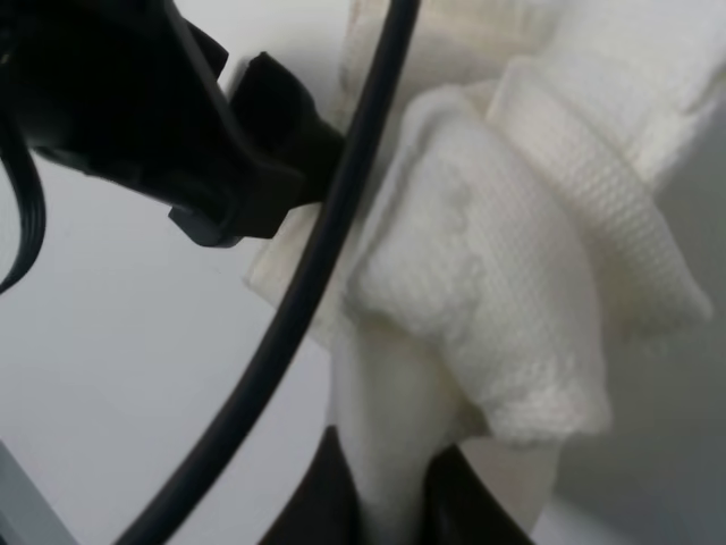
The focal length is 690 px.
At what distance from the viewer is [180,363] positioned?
0.308 meters

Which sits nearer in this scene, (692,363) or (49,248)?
(692,363)

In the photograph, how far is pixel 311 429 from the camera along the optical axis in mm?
269

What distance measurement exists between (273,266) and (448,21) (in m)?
0.108

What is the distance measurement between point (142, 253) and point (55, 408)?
0.352 feet

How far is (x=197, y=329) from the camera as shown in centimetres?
30.1

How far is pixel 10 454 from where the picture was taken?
1.272 feet

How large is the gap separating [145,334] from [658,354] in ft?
0.727

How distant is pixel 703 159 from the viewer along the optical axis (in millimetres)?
192

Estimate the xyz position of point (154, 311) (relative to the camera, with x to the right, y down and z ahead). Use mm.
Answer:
(-96, 17, 316)

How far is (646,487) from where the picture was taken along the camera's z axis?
20.0cm

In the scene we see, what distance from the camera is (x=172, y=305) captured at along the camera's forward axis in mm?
310

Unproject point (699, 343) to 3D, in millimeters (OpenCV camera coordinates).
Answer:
(92, 19, 192)

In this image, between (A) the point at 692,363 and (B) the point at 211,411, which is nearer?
(A) the point at 692,363

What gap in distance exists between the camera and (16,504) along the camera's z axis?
0.387m

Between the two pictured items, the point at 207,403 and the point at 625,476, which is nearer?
the point at 625,476

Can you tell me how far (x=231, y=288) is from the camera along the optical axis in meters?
0.289

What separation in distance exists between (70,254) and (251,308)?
123 mm

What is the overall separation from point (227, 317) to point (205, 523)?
9.1 centimetres

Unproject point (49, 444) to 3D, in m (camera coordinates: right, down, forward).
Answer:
(-0.166, 0.089, 0.366)

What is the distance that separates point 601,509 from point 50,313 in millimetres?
285
